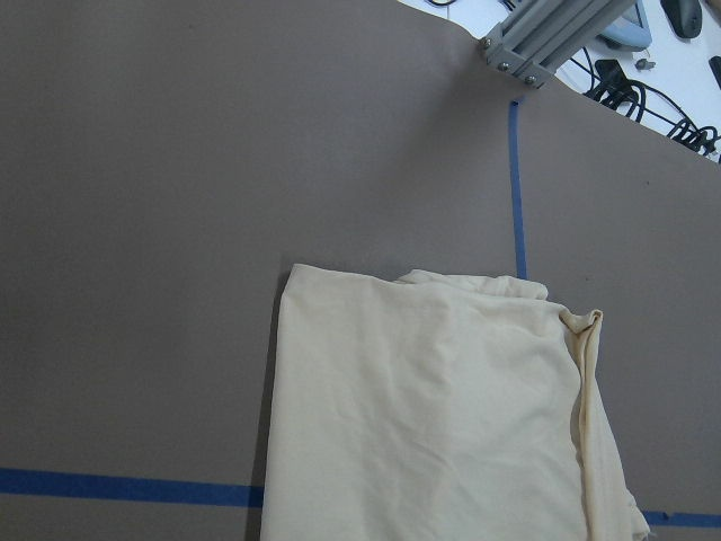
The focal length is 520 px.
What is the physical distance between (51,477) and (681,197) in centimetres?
61.6

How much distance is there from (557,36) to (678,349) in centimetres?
29.9

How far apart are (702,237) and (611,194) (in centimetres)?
14.0

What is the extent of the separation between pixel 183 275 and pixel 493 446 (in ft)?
0.74

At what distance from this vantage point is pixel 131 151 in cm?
30.1

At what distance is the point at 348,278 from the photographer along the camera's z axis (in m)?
0.33

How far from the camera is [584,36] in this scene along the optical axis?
1.464 feet

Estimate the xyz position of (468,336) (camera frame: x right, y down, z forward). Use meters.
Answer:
(0.072, 0.042, 0.354)

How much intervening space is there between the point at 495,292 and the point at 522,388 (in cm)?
7.1

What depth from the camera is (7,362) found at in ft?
0.79

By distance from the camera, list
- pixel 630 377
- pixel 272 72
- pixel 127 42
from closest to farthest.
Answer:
pixel 127 42
pixel 272 72
pixel 630 377

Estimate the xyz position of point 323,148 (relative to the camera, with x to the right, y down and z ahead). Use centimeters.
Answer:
(-2.6, -8.8, 36.6)

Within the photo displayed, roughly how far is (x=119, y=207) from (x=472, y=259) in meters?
0.24

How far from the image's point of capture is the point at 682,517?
40.8cm

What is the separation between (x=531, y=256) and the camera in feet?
1.41

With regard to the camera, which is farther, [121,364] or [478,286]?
[478,286]

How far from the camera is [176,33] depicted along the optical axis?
13.46 inches

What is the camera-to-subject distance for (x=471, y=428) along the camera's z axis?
343 mm

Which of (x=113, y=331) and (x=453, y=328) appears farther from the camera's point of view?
(x=453, y=328)

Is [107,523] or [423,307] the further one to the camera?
[423,307]

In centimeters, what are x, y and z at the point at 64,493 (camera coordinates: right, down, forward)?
(-13.2, 9.8, 23.3)

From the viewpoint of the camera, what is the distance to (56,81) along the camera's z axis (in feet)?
0.97

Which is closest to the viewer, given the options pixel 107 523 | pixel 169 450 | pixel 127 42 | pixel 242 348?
pixel 107 523
